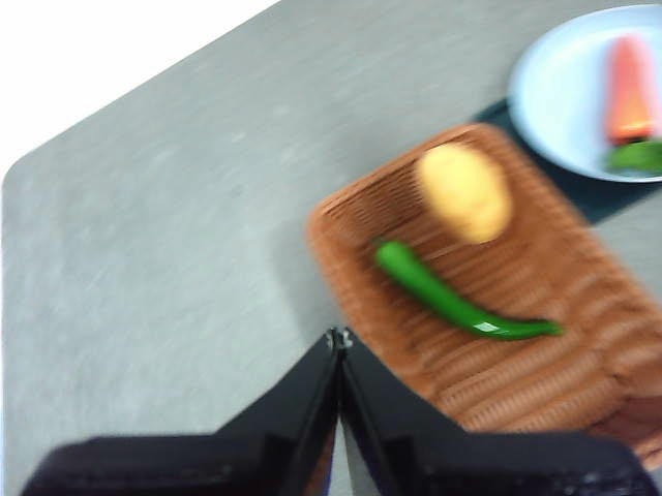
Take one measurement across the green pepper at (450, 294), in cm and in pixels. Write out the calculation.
Physical size: about 14.4 cm
Opposite edges: (376, 256), (530, 336)
Size in the image = sqrt((530 - 376)^2 + (336 - 256)^2) = 174 px
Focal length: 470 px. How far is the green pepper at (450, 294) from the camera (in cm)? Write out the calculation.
Depth = focal length * physical size / size in the image = 470 * 14.4 / 174 = 38.9 cm
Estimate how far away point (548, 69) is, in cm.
50.1
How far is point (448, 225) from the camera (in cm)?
41.8
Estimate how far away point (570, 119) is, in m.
0.47
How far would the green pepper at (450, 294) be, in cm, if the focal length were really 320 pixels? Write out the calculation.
Depth = focal length * physical size / size in the image = 320 * 14.4 / 174 = 26.5 cm
